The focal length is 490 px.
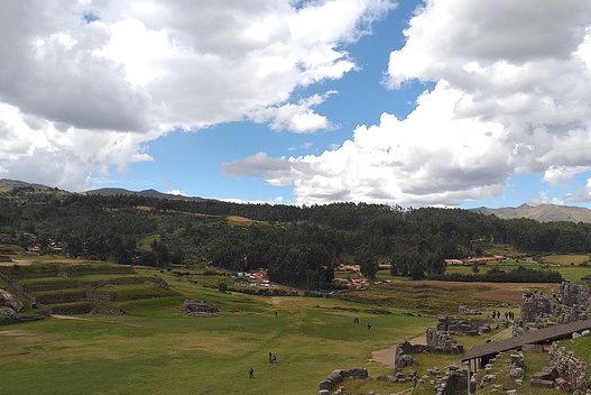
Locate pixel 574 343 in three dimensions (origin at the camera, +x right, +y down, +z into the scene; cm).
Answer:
(1907, 1003, 3374)

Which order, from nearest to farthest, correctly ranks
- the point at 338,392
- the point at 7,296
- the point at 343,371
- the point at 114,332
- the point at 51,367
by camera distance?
the point at 338,392 → the point at 343,371 → the point at 51,367 → the point at 114,332 → the point at 7,296

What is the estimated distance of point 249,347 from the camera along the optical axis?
54821 millimetres

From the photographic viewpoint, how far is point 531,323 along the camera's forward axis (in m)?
54.3

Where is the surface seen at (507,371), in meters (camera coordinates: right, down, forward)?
(13.71, 11.31, 31.81)

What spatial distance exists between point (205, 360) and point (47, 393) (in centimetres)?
1480

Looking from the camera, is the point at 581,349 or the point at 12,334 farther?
the point at 12,334

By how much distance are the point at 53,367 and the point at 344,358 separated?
1071 inches

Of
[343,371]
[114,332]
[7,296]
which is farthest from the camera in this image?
[7,296]

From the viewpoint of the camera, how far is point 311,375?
4134cm

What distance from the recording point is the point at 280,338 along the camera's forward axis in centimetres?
6086

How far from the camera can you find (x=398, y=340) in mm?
60314

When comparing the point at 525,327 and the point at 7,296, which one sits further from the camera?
the point at 7,296

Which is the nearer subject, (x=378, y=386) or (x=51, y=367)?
(x=378, y=386)

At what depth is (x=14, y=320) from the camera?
226 ft

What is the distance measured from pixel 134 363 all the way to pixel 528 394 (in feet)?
111

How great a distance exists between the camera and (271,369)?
142 ft

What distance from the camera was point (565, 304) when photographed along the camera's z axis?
6917 centimetres

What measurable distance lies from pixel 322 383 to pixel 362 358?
57.3 feet

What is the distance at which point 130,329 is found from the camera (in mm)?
65449

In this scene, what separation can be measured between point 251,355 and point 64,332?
27.7 meters

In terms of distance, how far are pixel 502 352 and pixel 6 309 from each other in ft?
222

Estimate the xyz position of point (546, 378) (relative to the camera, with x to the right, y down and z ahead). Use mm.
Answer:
(15019, 10860, 29423)
